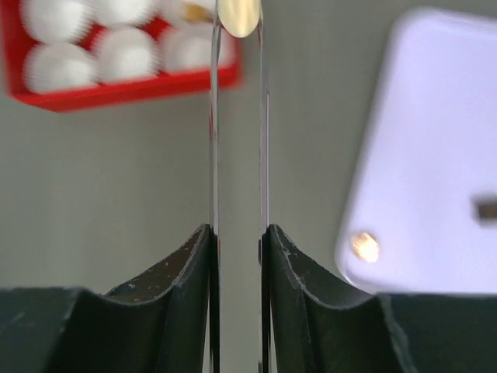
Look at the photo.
Question: Which side of the gripper, right or left, faces away from the paper cup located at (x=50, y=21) in the camera image?
Answer: right

Question: After mirroring the image left-to-right, is the red tray located at (x=18, y=43) on the left or right side?
Answer: right

Question: Say the paper cup is blown leftward. Does it drift toward the middle or the edge of the image?
Answer: the edge

